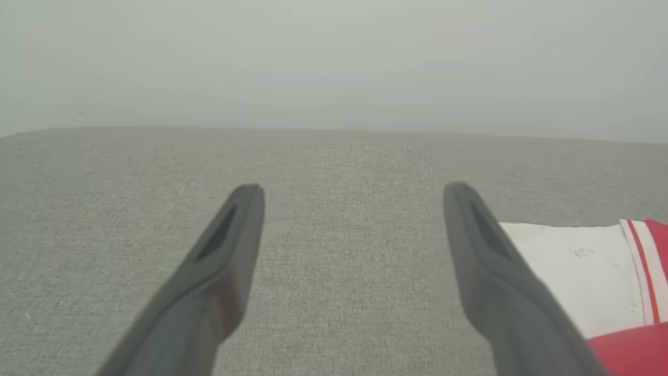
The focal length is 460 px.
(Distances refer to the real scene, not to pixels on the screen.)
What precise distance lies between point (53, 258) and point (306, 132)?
0.25 m

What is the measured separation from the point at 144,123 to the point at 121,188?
0.31 metres

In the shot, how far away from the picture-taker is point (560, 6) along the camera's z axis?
0.55 metres

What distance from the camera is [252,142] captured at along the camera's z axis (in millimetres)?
455

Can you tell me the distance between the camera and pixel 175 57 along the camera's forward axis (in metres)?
0.60

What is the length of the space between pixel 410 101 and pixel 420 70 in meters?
0.05

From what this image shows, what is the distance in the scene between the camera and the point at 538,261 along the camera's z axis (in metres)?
0.30

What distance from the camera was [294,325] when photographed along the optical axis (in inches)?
10.30

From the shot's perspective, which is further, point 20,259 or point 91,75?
point 91,75

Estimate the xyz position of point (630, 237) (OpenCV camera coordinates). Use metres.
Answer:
(0.213, 0.036, 0.314)

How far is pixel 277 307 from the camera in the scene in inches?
10.70

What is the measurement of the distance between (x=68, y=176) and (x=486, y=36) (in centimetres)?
49.4

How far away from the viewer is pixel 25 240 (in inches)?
12.77

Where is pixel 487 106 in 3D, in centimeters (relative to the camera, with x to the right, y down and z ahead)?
(21.6, -11.6, 62.7)

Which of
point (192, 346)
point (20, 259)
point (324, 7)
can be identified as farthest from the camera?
point (324, 7)

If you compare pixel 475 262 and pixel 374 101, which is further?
pixel 374 101

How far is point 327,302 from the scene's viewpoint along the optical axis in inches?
10.77

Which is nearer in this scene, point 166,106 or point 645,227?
point 645,227

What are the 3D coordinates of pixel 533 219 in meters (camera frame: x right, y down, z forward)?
(0.151, 0.024, 0.339)

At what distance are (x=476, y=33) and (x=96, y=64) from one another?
19.59 inches

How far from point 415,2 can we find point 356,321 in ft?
1.42

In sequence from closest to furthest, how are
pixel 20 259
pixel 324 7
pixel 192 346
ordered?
pixel 192 346 → pixel 20 259 → pixel 324 7

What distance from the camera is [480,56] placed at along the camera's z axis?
0.59 m
